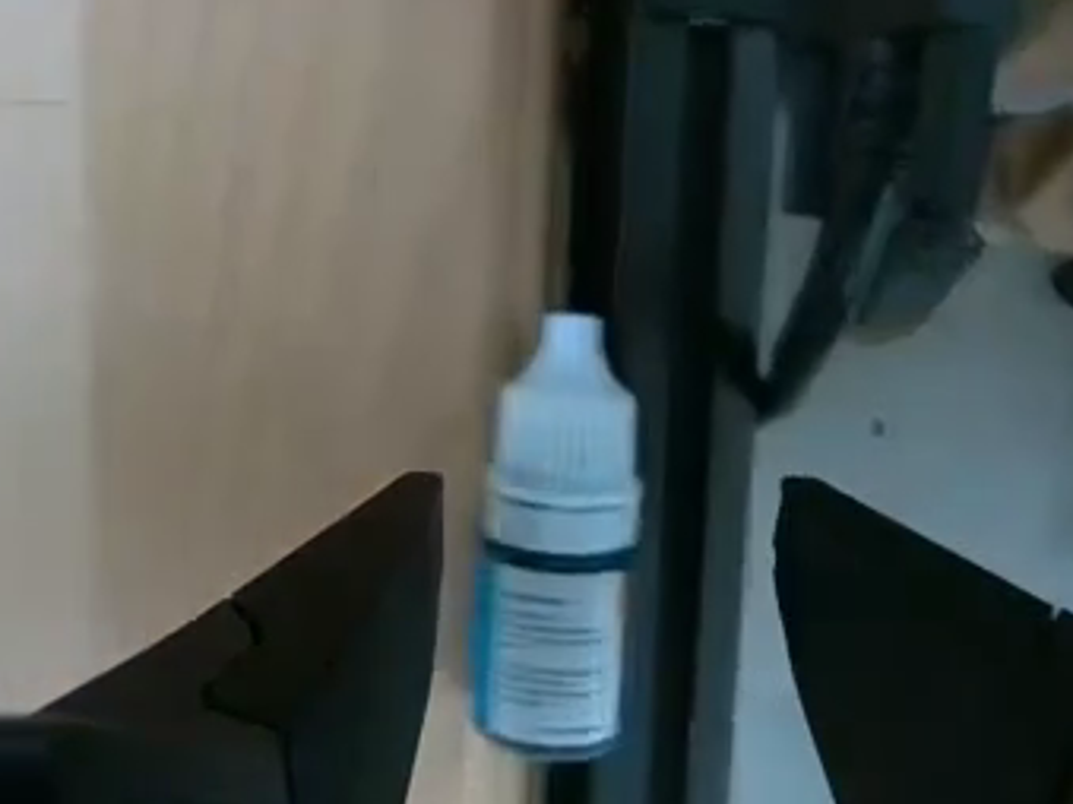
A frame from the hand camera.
### how long the small bottle at (558, 523) in real life
Roughly is fine.
5 cm

### depth from camera for the small bottle at (558, 523)
Roughly is fine.
11 cm

